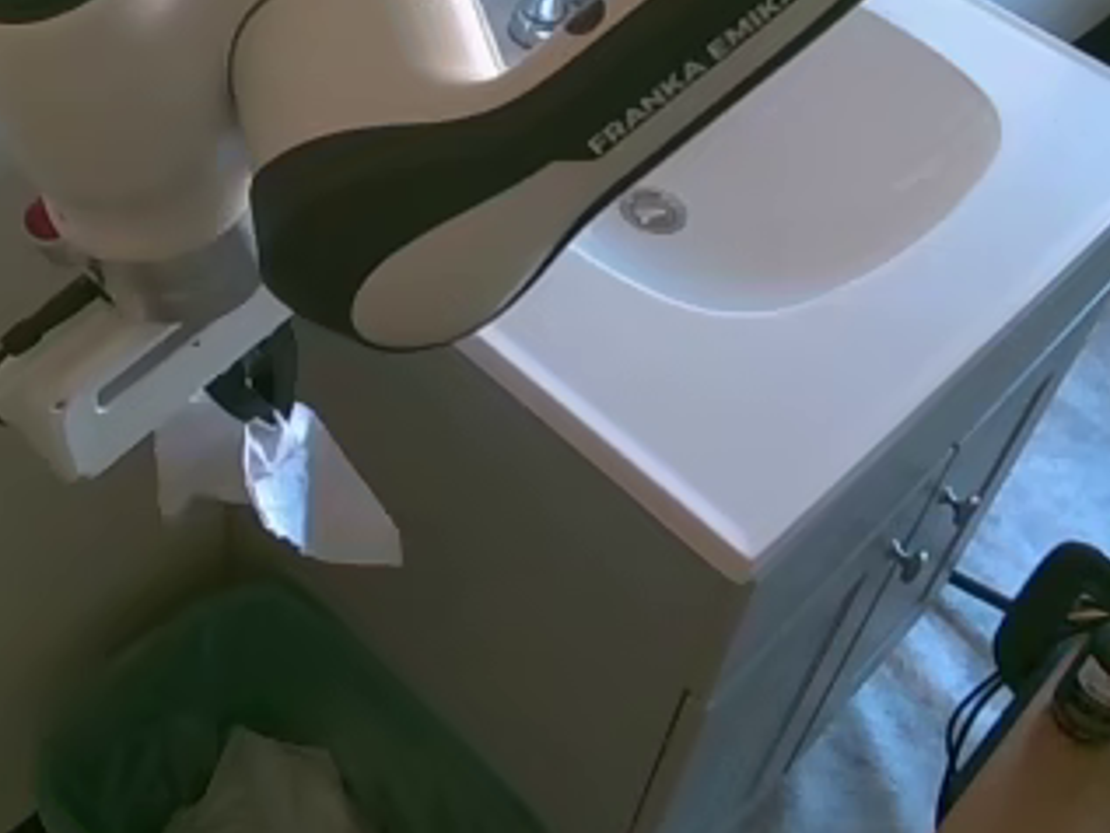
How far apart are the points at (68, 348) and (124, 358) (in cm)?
2.5
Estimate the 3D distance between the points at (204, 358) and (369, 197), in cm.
23.3
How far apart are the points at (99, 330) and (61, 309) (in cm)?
1.9
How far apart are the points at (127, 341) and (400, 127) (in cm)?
20.6
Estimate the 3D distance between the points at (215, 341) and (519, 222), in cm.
23.5
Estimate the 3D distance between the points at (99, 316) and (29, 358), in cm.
3.2
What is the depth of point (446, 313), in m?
0.45
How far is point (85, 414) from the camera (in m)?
0.58
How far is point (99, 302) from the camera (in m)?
0.56
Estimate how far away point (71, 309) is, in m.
0.55
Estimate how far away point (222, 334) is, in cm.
61.5
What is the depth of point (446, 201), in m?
0.42
